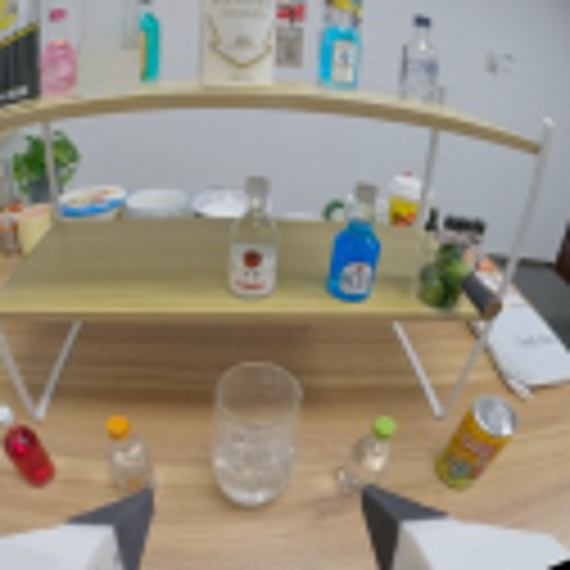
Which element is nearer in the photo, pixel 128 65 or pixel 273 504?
pixel 128 65

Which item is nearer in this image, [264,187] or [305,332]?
[264,187]

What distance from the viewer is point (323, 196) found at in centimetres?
219.8

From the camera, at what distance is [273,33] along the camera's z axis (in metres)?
0.231

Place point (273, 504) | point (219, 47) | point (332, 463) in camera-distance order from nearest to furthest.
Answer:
point (219, 47), point (273, 504), point (332, 463)

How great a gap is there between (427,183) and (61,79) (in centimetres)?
44.1

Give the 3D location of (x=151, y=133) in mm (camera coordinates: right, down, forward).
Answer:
(-681, -805, 1883)

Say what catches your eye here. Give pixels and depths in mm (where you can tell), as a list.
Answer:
- red label (255,242): 303 mm
- potted plant (42,165)
- clear empty glass (255,432)
- orange can (477,441): 316 mm
- blue bottle (355,255): 319 mm

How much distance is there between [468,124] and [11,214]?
0.766 m

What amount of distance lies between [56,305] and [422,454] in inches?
15.74

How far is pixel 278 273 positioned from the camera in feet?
1.229

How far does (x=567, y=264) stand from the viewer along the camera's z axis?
2.500m

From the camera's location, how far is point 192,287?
34.2cm

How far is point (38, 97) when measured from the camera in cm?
23.1

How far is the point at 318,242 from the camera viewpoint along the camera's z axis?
441 mm

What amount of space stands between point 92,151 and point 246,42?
6.629 ft

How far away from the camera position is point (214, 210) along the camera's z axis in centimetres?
72.2

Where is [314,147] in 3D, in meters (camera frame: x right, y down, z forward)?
(0.168, -0.743, 2.038)
